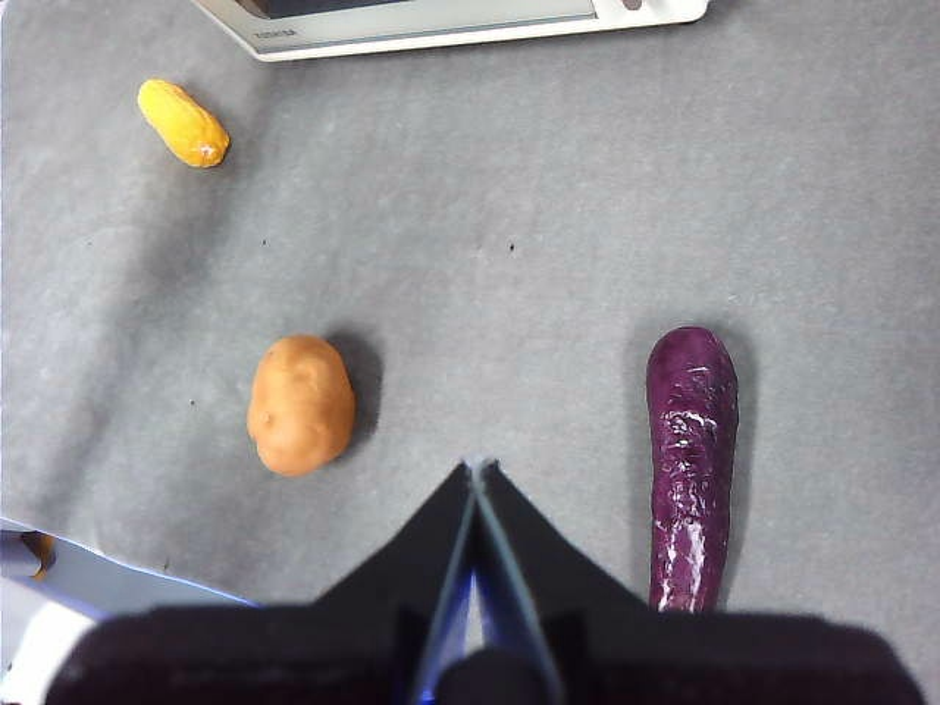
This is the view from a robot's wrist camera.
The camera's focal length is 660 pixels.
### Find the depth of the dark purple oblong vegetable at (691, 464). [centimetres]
Somewhere near 31.0 centimeters.

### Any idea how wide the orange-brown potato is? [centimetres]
Somewhere near 6.6 centimeters.

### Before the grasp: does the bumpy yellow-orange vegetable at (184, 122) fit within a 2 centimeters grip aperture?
no

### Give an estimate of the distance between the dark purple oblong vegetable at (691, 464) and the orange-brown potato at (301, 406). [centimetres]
roughly 22.5 centimeters

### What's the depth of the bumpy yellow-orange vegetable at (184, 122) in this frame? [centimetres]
Somewhere near 55.0 centimeters.

